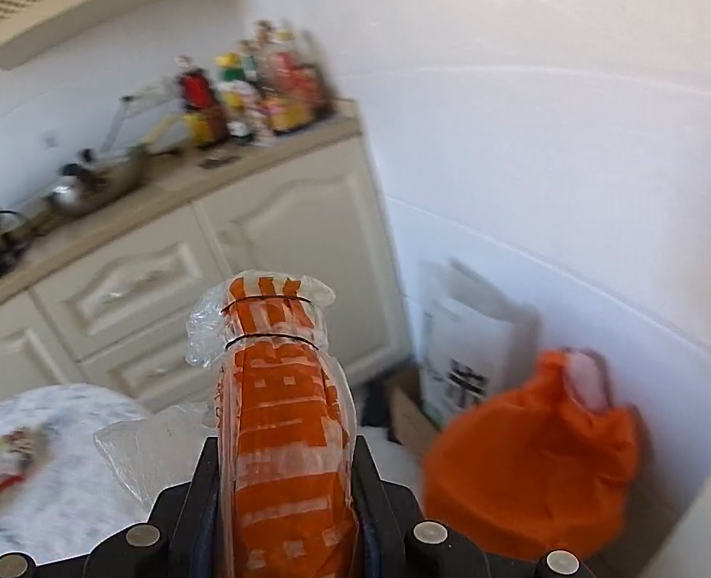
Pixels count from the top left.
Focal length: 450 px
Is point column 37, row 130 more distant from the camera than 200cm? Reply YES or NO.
NO.
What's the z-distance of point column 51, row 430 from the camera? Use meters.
0.407m.
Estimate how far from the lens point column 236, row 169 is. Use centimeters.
89.1cm.
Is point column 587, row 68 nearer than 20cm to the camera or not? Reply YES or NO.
NO.
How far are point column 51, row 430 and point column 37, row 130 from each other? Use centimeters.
113.2cm.
